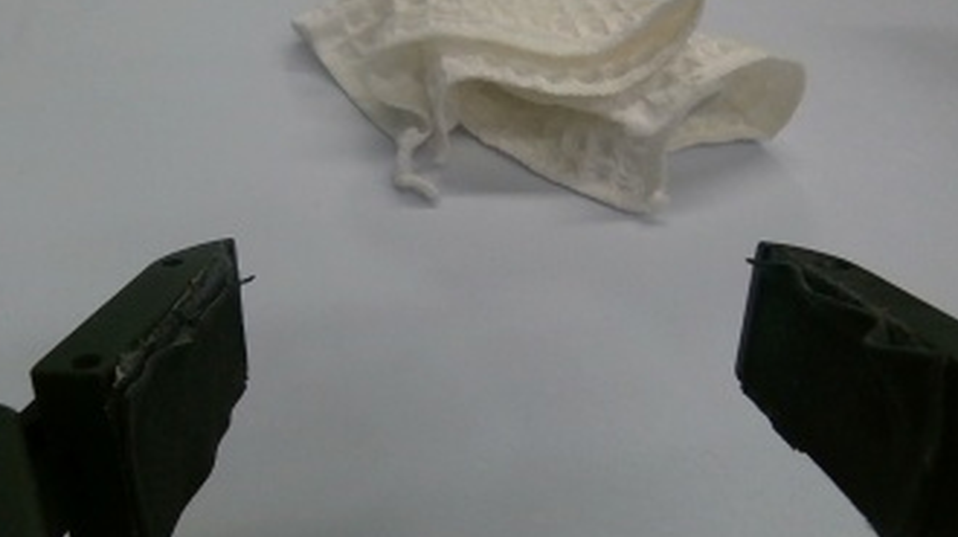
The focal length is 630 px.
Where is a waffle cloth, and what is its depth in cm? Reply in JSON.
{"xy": [512, 44], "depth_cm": 19.4}
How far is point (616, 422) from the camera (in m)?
0.15
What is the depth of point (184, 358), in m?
0.08
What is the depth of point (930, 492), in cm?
6.6
